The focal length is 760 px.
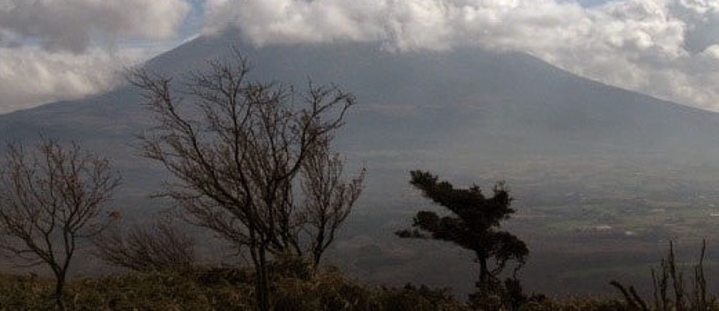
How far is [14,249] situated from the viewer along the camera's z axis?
301 inches

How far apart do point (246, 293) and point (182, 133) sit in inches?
80.6

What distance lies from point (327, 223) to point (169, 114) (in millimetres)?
7181

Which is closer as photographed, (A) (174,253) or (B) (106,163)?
(B) (106,163)

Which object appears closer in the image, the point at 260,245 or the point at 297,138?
the point at 260,245

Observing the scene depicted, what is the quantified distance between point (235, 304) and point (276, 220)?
4183 mm

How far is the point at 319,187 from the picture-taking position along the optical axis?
1382 centimetres

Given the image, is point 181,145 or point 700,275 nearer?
point 700,275

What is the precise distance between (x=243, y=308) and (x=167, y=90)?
2.48 metres

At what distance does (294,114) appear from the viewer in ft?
32.7

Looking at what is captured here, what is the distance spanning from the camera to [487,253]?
17549 millimetres

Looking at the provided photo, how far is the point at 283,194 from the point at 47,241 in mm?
4288

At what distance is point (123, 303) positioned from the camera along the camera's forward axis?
8266mm

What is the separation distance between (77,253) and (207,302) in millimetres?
56767

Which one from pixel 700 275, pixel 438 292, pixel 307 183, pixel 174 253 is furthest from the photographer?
pixel 174 253

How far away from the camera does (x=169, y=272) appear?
996cm

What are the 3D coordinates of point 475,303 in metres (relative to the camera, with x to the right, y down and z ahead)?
(1.32, 1.68, 8.86)

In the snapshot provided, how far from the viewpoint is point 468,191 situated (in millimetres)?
17850

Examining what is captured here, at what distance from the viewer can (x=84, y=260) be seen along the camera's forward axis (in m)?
60.2

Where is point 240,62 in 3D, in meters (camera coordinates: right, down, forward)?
(-1.27, -0.99, 8.12)

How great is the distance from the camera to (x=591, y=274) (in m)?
80.5

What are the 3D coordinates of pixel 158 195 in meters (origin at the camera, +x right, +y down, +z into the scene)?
(-2.36, 0.47, 8.87)

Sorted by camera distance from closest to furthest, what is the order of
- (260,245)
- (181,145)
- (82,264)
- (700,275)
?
(700,275), (260,245), (181,145), (82,264)
